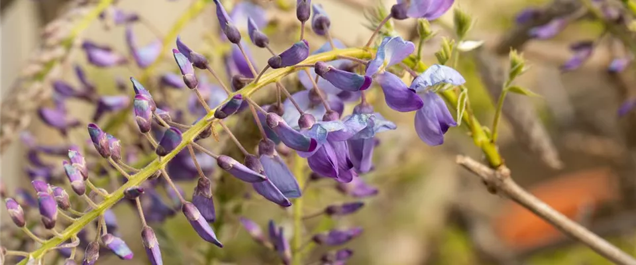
Please report the distance between the lens and the green stem @ (498, 114).
Answer:
29.8 centimetres
Estimate the distance between the camera and the flower bud @ (342, 77).
Answer:
25.0 centimetres
Quick check: width of the flower bud @ (342, 77)?
Answer:
0.5 centimetres
In the real world, how wide is the green stem @ (498, 114)?
Answer:
0.2 centimetres
Sanity check: how long is the flower bud @ (342, 77) really?
Answer:
1.6 centimetres
